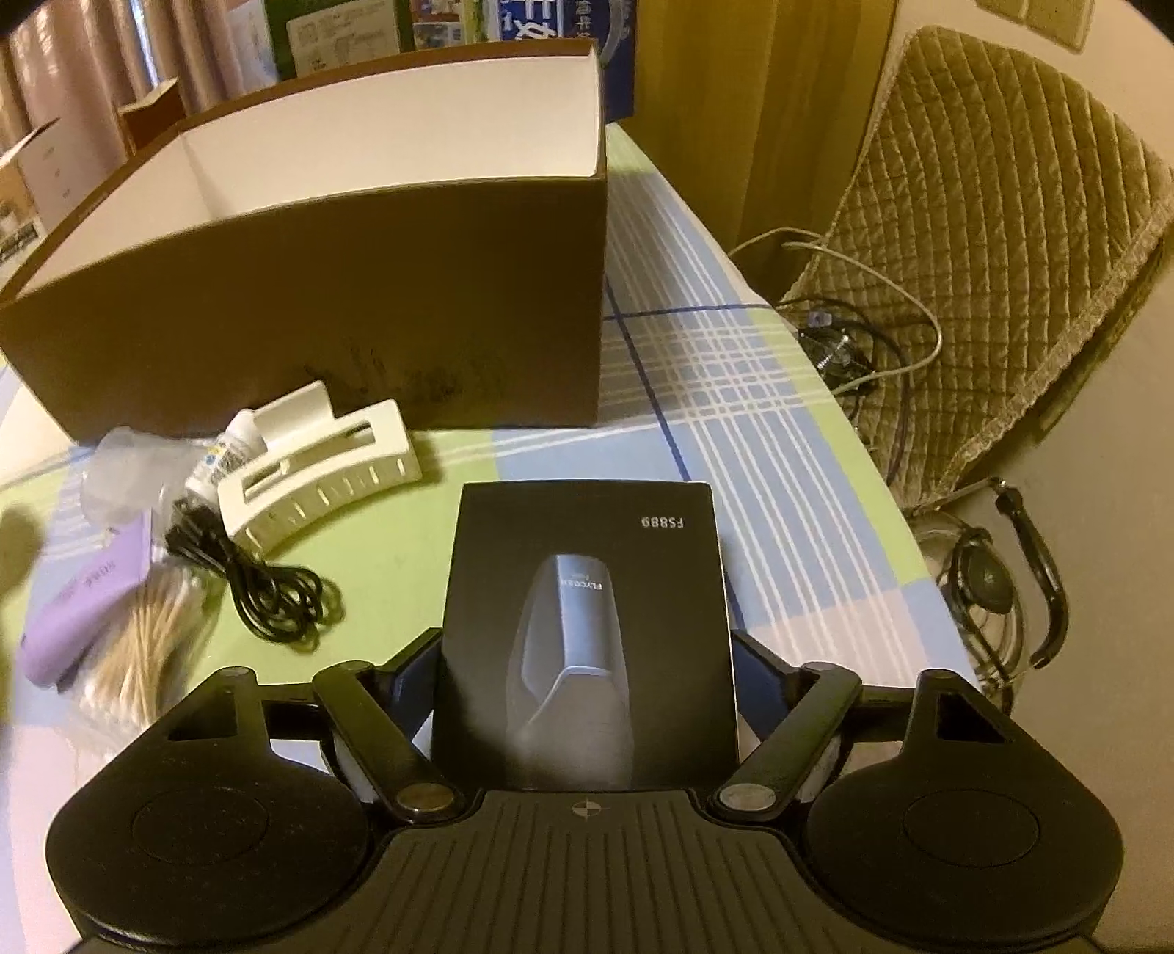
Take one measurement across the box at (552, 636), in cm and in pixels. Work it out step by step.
Real span ≈ 7.0 cm
Endpoints: (443, 636), (728, 636)
Span in the image = 728 - 443 = 285 px
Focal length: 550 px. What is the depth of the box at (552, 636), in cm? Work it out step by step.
Distance from the camera = focal length * real span / span in the image = 550 * 7.0 / 285 = 13.5 cm
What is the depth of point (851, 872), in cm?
4.2
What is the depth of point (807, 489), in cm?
22.2
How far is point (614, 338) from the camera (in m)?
0.270
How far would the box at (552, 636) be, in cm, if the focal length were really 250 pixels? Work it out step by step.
Distance from the camera = focal length * real span / span in the image = 250 * 7.0 / 285 = 6.1 cm
